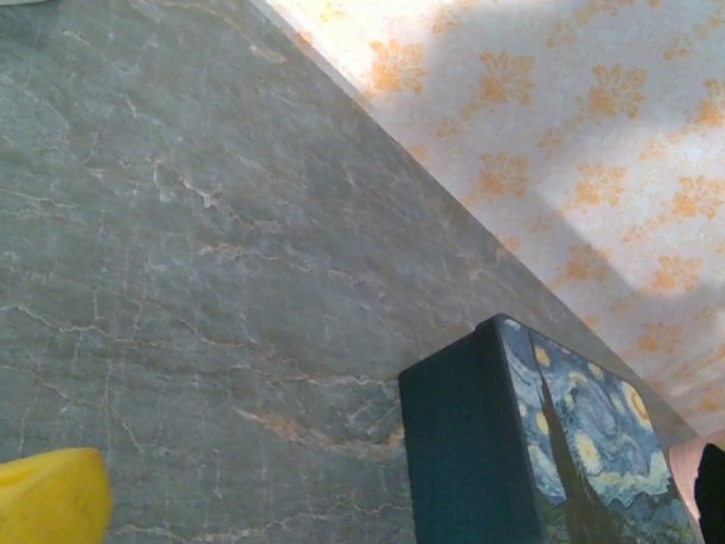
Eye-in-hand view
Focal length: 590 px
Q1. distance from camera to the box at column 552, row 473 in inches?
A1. 10.7 inches

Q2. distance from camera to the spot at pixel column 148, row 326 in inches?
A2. 9.9 inches

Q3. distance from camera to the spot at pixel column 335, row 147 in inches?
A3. 17.2 inches

